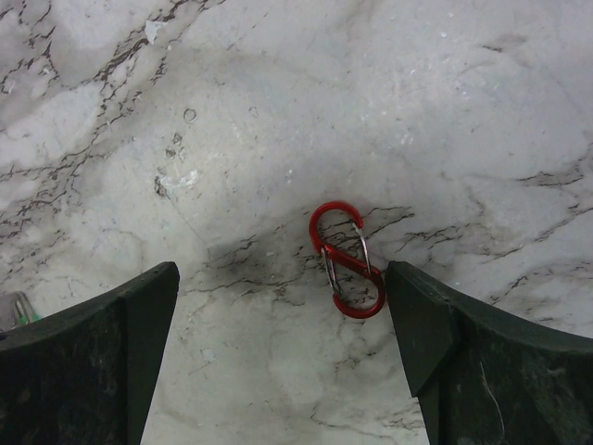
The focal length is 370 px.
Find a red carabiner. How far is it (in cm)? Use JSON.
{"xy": [332, 254], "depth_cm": 15.5}
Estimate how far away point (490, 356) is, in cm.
7.2
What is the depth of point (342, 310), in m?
0.160
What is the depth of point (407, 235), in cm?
14.8
